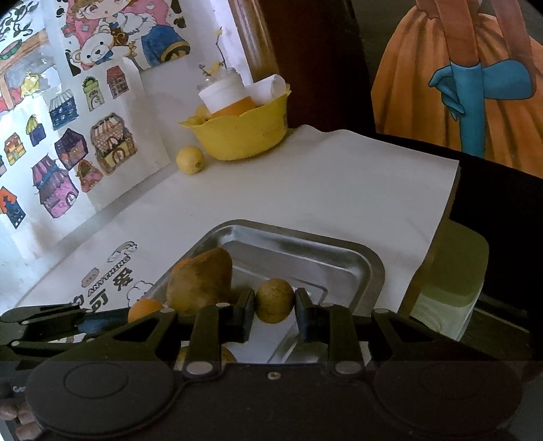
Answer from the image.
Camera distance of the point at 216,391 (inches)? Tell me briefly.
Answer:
The point at 216,391 appears at a camera distance of 1.8 in.
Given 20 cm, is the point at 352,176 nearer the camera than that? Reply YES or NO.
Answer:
NO
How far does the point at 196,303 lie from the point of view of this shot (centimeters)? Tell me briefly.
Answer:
From the viewpoint of this photo, the point at 196,303 is 18.4 cm away.
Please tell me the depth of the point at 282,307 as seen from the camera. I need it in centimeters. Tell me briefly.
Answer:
The depth of the point at 282,307 is 12.6 cm.
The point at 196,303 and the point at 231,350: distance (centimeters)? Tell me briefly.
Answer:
Measured point to point, the point at 196,303 and the point at 231,350 are 4.6 cm apart.
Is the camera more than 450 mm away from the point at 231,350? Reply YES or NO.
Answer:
NO
